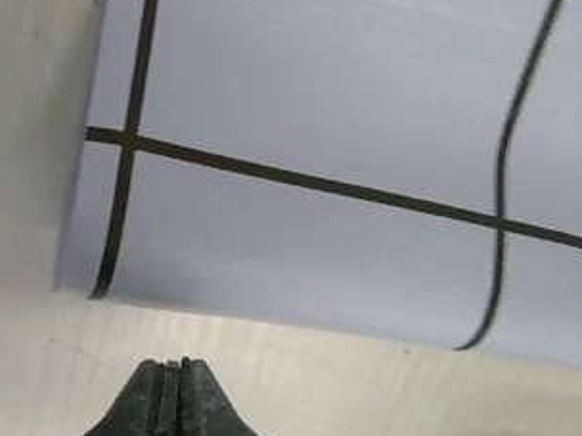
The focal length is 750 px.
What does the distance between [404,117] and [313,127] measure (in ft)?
0.07

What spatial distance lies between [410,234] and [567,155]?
0.130ft

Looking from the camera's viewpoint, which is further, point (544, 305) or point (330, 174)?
point (544, 305)

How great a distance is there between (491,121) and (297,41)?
48mm

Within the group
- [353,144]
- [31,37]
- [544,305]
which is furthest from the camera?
[544,305]

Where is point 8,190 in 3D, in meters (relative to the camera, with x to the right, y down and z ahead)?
(-0.059, -0.006, 0.152)

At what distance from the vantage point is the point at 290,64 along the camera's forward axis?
157 mm

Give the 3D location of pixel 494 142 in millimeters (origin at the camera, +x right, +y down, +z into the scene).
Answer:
(44, -16, 175)

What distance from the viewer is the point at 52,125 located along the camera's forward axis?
0.15m

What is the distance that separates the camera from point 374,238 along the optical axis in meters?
0.17

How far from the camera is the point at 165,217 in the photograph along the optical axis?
16.0cm

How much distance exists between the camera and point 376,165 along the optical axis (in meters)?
0.17

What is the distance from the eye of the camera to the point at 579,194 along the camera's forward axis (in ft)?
0.61

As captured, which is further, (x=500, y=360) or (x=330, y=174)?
(x=500, y=360)

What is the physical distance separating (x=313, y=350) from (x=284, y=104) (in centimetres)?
6.3

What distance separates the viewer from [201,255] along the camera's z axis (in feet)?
0.55

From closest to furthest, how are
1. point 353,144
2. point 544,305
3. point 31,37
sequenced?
point 31,37 → point 353,144 → point 544,305

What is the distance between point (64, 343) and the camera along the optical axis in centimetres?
16.7

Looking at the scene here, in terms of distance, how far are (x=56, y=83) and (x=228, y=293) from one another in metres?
0.06

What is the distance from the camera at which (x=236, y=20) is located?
152 millimetres

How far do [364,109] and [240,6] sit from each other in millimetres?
34

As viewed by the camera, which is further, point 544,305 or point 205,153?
point 544,305

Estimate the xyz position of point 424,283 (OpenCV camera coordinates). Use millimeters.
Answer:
(30, 16, 181)
